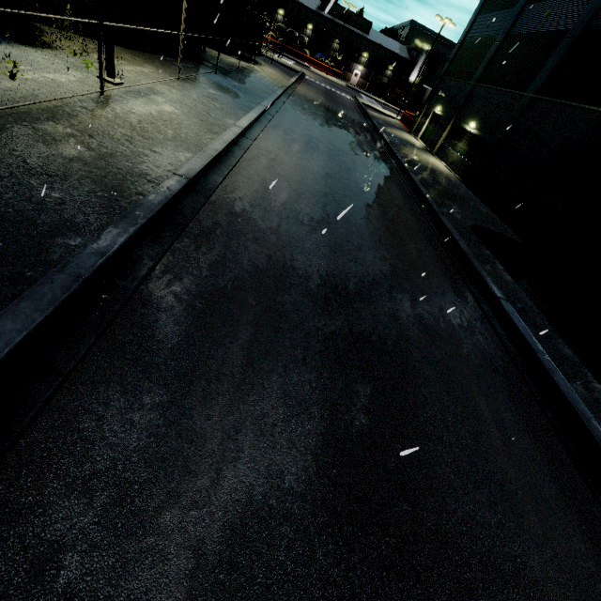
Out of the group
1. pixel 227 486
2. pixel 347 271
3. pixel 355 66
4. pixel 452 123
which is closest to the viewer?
pixel 227 486

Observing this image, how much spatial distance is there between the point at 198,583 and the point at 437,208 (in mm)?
12306

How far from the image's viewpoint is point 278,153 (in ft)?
33.3

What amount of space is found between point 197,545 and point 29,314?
2.50 meters

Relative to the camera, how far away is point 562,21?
15773 millimetres

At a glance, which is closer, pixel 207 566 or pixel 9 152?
pixel 207 566

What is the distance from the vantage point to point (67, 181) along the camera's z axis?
5219 mm

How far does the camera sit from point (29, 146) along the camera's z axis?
5.23m

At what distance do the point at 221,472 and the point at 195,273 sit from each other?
2727mm

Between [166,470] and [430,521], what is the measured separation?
8.57 feet

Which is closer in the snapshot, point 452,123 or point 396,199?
point 396,199

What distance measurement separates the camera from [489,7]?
24.0 meters

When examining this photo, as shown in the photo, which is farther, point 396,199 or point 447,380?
point 396,199

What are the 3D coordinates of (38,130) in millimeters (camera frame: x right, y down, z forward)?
(-4882, -3153, 5590)

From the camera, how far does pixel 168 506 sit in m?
2.37

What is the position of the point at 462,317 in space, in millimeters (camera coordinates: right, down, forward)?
(3453, 370, 6406)

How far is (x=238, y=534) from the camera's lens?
2402mm

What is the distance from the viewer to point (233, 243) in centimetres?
532

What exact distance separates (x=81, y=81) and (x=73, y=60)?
1.96 meters

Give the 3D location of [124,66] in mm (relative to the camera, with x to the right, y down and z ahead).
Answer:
(-6226, -8284, 10625)

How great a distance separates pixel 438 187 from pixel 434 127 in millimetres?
15313

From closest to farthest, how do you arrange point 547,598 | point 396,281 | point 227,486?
point 227,486 < point 547,598 < point 396,281

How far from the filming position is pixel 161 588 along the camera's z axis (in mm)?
2045
